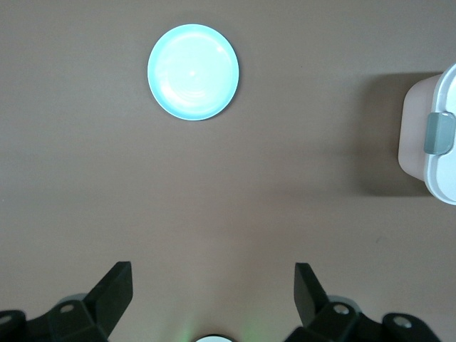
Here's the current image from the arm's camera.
The distance from the gripper fingertips to the latch is what in inches?
Answer: 17.2 inches
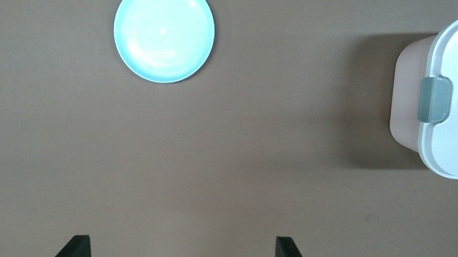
The distance from the gripper fingertips to the box at (x=433, y=105) is what in inches?
Answer: 17.6 inches
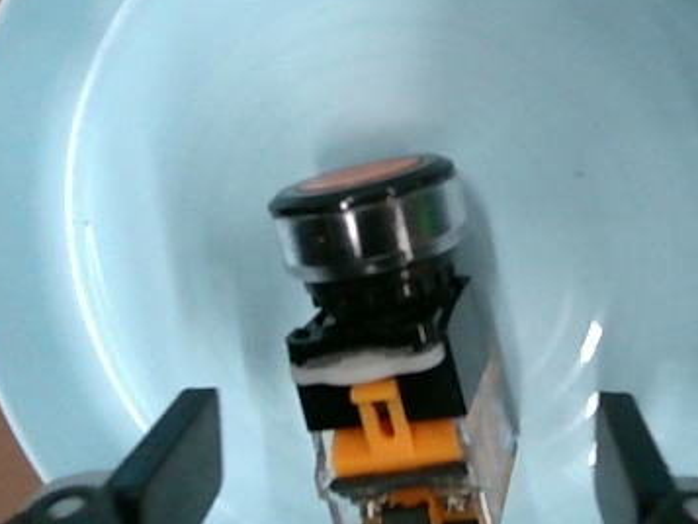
The distance from the gripper fingertips to the orange switch is what in inches?
Answer: 2.0 inches
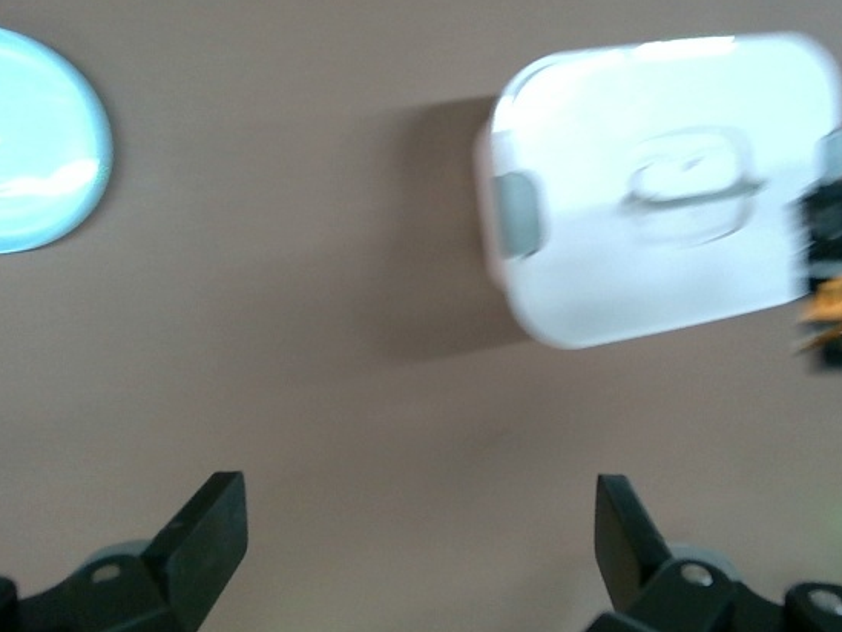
The distance from the gripper fingertips to the box at (x=667, y=183) is what in inches?
Answer: 16.1 inches
